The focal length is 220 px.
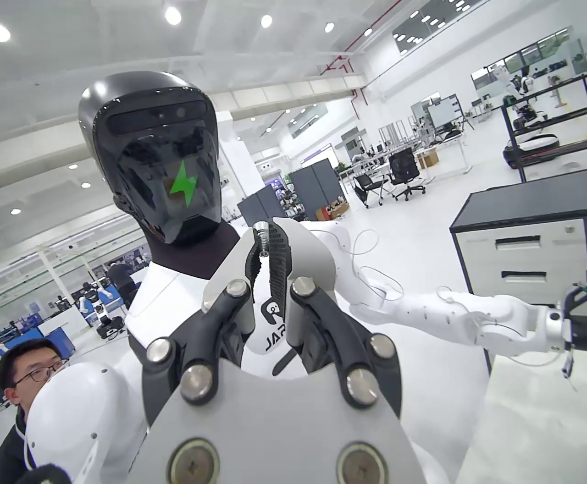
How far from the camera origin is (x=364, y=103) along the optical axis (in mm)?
7250

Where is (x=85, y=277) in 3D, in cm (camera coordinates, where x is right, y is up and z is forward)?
(-517.1, -117.1, 569.7)

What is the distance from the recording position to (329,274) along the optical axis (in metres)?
0.097

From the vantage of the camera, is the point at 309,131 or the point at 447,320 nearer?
the point at 447,320

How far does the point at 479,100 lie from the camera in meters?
5.072

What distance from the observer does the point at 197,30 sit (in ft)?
11.844

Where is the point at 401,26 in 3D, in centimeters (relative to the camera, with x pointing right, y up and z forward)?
(347.4, 593.0, 575.0)

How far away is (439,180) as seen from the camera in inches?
180.31

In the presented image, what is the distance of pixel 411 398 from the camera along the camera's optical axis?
1.122 m

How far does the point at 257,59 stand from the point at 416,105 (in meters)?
4.773

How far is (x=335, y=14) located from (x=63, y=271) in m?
9.074

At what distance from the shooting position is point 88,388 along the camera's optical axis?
0.249 meters

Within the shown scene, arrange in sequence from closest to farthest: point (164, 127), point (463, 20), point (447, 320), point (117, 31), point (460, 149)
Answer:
point (164, 127) < point (447, 320) < point (117, 31) < point (460, 149) < point (463, 20)

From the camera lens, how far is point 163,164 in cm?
27.0

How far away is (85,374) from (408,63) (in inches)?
346.51

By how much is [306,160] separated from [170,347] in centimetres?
725.3

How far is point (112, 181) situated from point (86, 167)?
6578 millimetres

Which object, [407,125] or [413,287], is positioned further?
[407,125]

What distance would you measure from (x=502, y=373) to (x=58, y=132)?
597.7 centimetres

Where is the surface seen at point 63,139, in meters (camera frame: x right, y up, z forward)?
(-3.881, 1.684, 3.747)

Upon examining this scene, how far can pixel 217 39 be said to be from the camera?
156.46 inches

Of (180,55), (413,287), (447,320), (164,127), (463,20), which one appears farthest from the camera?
(463,20)

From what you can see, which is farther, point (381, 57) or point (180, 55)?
point (381, 57)
